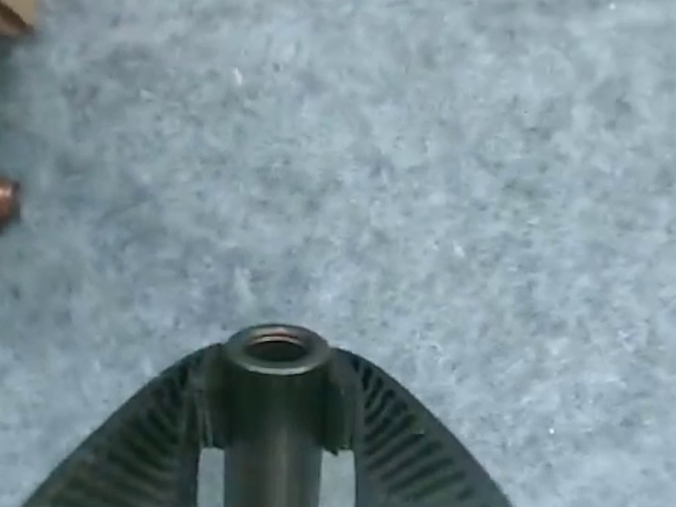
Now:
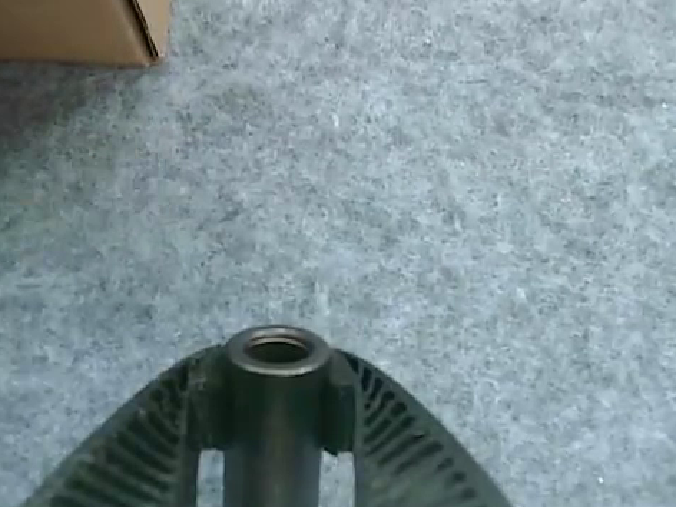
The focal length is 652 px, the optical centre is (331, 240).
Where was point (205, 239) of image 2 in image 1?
[113, 230]
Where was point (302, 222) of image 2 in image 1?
[216, 198]
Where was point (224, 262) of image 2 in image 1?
[137, 253]
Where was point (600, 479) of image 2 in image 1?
[551, 429]
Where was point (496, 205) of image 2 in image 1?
[426, 151]
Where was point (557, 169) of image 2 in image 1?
[493, 100]
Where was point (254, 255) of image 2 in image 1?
[168, 241]
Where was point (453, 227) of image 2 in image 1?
[381, 182]
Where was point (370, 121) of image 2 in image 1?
[278, 69]
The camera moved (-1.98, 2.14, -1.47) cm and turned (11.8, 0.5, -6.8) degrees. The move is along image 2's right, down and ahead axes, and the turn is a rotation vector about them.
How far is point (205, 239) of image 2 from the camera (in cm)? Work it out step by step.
In image 1: (113, 230)
Lens distortion: small
Without the rotation = (113, 230) rotated by (-11.8, -0.5, 6.8) degrees = (98, 339)
Shift in x = 98 - 205 = -107 px
Pixels from centre = 98 - 331 = -233 px
Depth = (focal length * move right - pixels from centre * move ahead) / shift = (652 * (-1.98) - (-233) * (-1.47)) / (-107) = (-1290.96 - 342.51) / (-107) = -1633.47 / (-107) = 15.3 cm
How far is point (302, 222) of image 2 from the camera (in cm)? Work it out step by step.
In image 1: (216, 198)
Lens distortion: small
Without the rotation = (216, 198) rotated by (-11.8, -0.5, 6.8) degrees = (207, 319)
Shift in y = 319 - 222 = 97 px
Pixels from centre = 319 - 240 = 79 px
Depth = (focal length * move down - pixels from centre * move ahead) / shift = (652 * 2.14 - 79 * (-1.47)) / 97 = (1395.28 - (-116.13)) / 97 = 1511.41 / 97 = 15.6 cm
